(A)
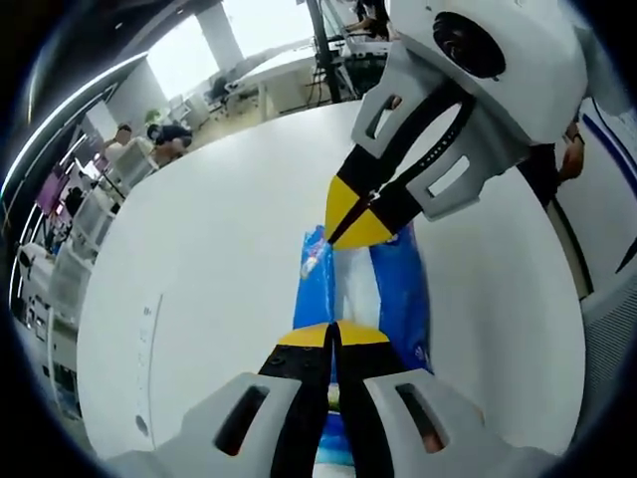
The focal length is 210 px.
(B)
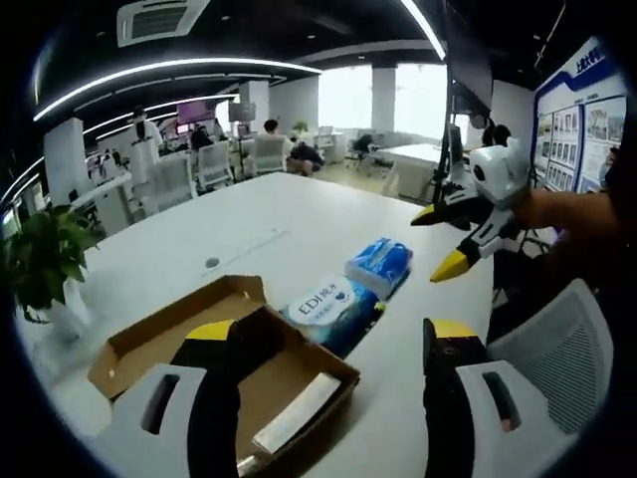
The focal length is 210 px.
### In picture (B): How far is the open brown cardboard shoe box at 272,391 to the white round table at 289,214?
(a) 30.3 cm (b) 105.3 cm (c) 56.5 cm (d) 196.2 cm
(c)

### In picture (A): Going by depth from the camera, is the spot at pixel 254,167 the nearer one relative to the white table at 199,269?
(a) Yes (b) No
(b)

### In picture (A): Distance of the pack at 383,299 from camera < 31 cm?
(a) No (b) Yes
(b)

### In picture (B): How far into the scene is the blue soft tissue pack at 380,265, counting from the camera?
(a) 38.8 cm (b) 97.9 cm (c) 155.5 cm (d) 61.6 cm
(a)

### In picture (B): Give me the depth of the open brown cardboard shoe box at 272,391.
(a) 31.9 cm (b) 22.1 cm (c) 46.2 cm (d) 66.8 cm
(b)

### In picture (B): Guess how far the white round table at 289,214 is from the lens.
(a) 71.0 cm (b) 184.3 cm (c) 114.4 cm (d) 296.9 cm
(a)

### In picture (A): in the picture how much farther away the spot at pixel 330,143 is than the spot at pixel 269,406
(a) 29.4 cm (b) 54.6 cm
(a)

